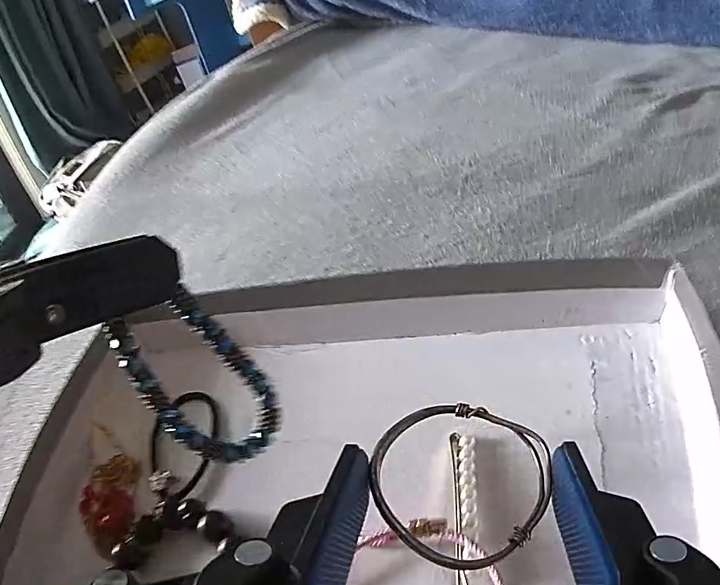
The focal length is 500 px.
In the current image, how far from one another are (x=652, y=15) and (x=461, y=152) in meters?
0.465

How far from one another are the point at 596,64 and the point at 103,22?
1.974m

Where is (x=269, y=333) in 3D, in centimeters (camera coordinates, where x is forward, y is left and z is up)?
(24.6, 4.5, -2.0)

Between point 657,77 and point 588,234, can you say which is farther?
point 657,77

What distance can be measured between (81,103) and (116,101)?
0.568ft

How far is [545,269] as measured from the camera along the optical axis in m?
0.185

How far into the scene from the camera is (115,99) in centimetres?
177.5

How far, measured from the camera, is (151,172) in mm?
507

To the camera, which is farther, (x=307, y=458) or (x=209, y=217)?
(x=209, y=217)

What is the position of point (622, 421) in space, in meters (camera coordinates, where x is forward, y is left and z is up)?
(0.158, -0.095, -0.046)

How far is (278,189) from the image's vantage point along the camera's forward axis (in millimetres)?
393

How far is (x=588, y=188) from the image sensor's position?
0.280m

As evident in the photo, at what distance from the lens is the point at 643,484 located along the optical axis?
5.43 inches

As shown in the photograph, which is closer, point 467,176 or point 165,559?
point 165,559

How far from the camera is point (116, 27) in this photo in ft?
5.477

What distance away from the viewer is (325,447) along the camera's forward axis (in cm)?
19.6

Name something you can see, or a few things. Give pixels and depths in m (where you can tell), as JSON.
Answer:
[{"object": "tray", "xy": [697, 374], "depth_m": 0.138}, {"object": "bed", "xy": [624, 172], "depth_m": 0.281}, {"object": "hair clip", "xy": [464, 495], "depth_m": 0.158}, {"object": "beaded bracelet", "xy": [172, 531]}]

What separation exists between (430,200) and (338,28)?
61.8cm
